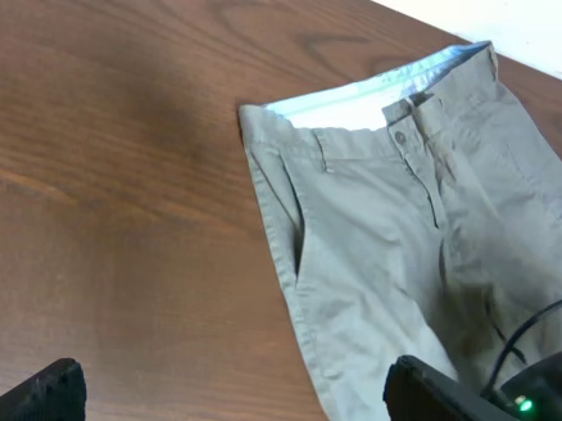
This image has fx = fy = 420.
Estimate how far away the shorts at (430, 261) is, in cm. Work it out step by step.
True span ≈ 36.7 cm
Endpoints: (336, 88), (489, 369)
Span in pixels = √((489 − 336)² + (369 − 88)²) = 320 px
Distance = focal length × true span ÷ span in pixels = 420 × 36.7 ÷ 320 = 48.2 cm
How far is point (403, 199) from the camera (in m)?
0.485
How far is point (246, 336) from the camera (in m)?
0.385
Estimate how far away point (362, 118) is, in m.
0.490
